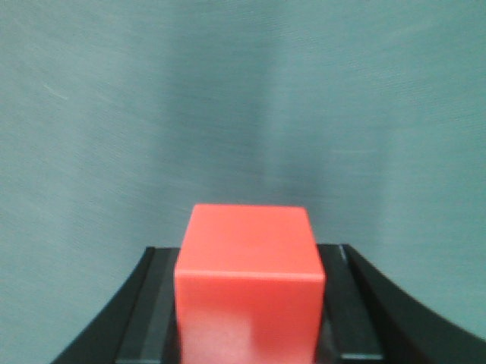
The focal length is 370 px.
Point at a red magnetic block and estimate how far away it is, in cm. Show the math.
Location: (250, 278)
Opposite edges: (175, 284), (323, 284)
Size in pixels = 323 − 175 = 148 px
True size ≈ 3.4 cm
Depth = focal length × true size / size in pixels = 370 × 3.4 / 148 = 8.5 cm
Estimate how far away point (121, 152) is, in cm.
20.3
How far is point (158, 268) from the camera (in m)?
0.10
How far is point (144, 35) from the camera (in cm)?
20.3
